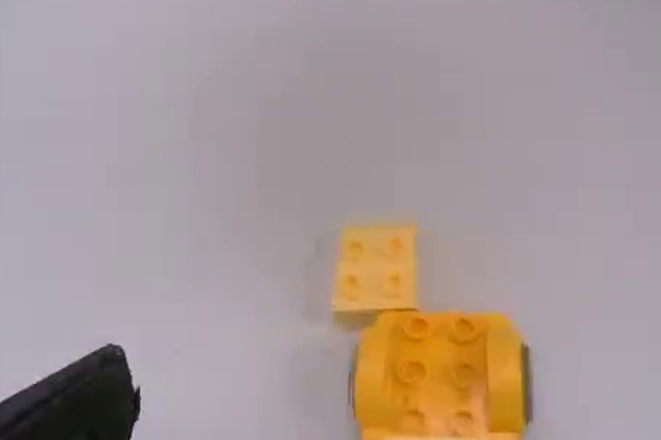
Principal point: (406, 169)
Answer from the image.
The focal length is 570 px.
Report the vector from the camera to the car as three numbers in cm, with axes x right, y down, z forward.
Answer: (1.2, 7.5, 19.2)
